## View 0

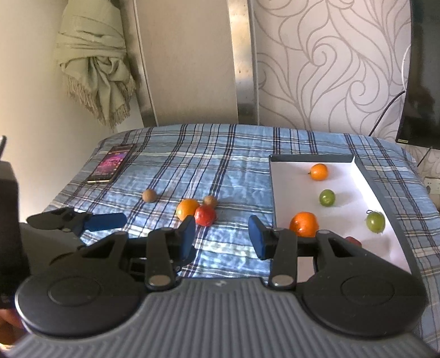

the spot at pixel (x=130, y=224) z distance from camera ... 0.316 metres.
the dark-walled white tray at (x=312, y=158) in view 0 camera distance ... 0.355 metres.
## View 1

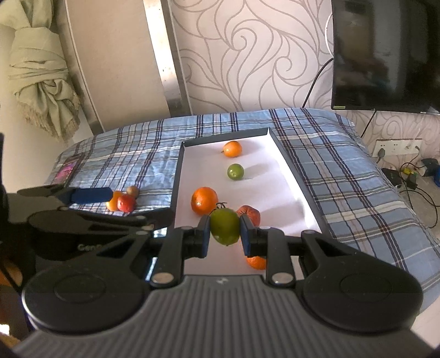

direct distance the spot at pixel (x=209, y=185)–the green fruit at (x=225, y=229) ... 0.209 metres.
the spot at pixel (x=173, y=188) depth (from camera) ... 0.284 metres.
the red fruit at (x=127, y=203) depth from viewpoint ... 0.301 metres.
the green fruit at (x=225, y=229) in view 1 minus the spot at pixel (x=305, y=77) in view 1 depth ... -0.443 metres.
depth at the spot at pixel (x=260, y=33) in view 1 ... 0.496 metres.
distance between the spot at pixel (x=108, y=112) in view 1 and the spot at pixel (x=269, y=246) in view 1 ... 0.723 metres.
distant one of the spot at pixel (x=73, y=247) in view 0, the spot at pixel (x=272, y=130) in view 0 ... The spot at pixel (x=272, y=130) in view 0.
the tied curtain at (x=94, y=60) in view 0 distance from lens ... 0.473 metres.
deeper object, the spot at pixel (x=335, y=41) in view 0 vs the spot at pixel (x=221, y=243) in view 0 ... The spot at pixel (x=335, y=41) in view 0.
